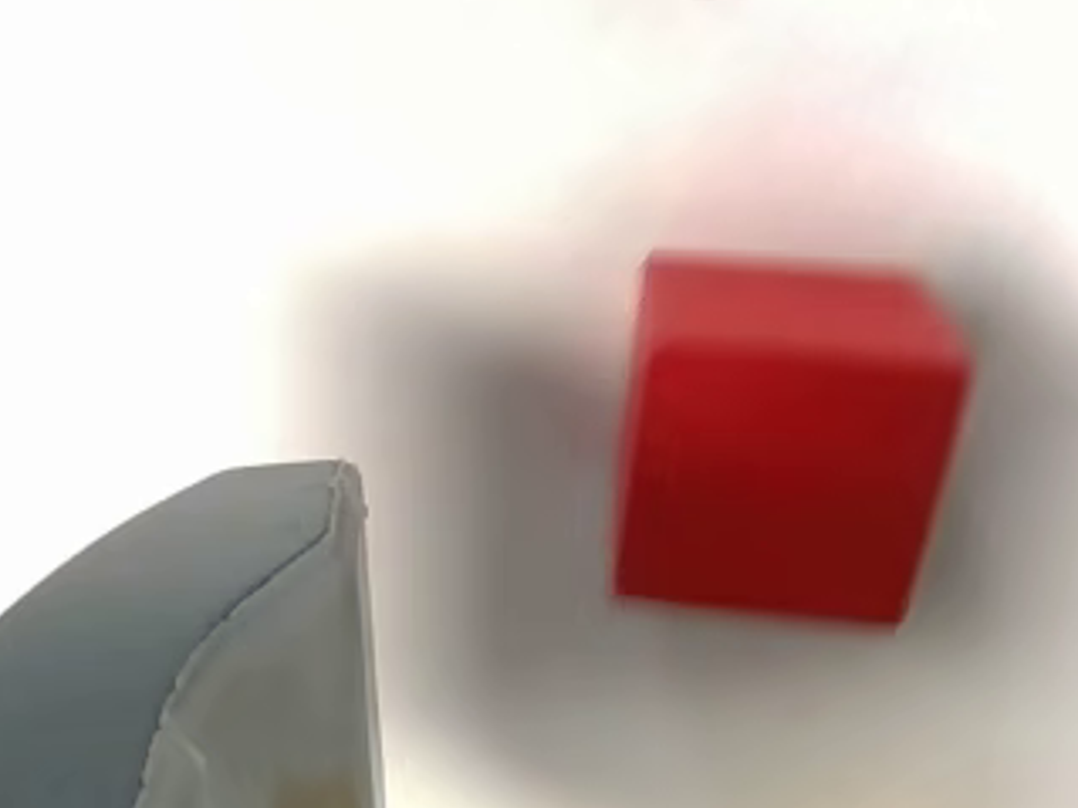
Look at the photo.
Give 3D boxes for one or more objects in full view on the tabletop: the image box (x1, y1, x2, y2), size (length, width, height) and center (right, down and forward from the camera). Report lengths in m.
1. red cube: [615, 254, 970, 625], [0.040, 0.039, 0.040], [0.032, 0.003, 0.198] m

